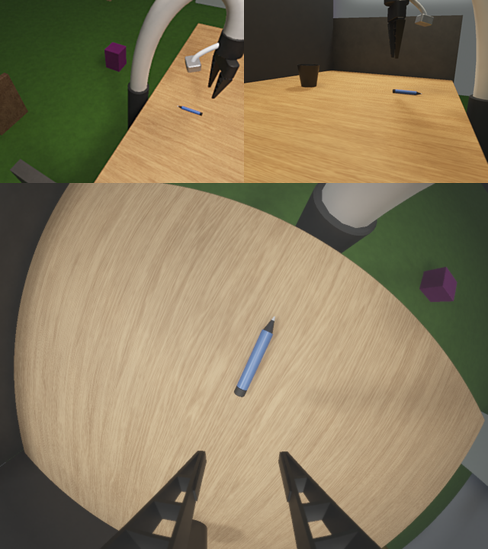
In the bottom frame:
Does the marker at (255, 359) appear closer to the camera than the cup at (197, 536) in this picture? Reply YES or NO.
YES

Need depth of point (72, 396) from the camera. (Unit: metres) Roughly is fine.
Somewhere near 0.24 metres.

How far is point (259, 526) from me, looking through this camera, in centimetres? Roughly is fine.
The camera is 29 centimetres from point (259, 526).

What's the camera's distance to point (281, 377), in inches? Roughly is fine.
It's roughly 9 inches from the lens.

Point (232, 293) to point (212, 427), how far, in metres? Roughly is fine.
approx 0.16 metres

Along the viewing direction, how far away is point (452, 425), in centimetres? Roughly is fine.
About 24 centimetres from the camera.

